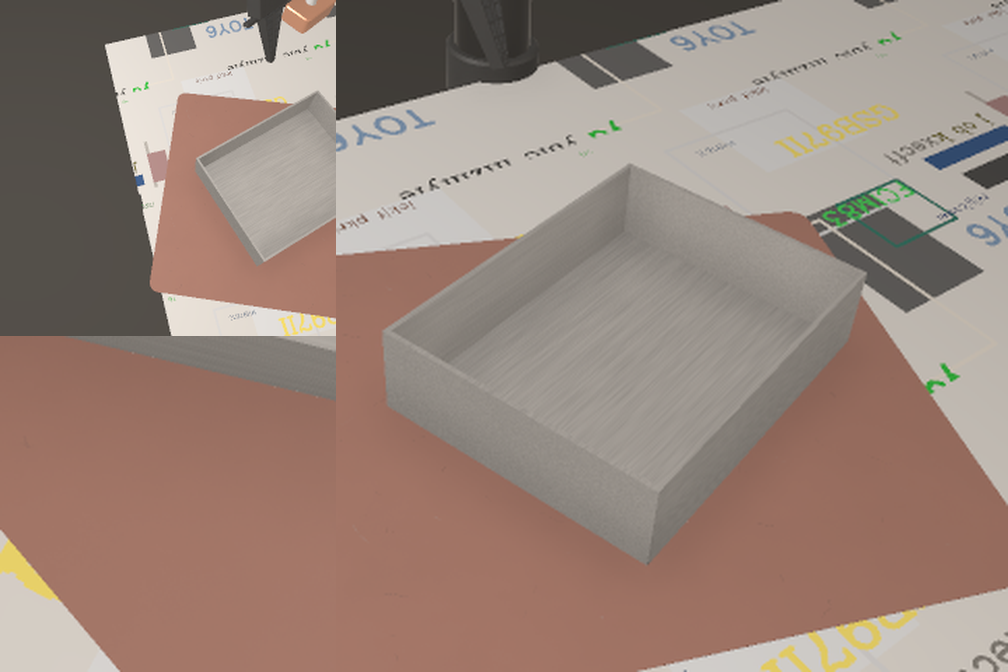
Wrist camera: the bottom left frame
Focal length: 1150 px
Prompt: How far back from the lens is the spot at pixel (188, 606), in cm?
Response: Roughly 26.3 cm

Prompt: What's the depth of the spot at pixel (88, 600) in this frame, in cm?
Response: Roughly 26.2 cm

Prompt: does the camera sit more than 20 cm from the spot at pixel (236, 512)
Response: Yes

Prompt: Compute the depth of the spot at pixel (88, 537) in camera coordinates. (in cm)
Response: Roughly 26.3 cm

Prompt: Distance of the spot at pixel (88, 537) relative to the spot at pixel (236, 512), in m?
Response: Roughly 0.034 m

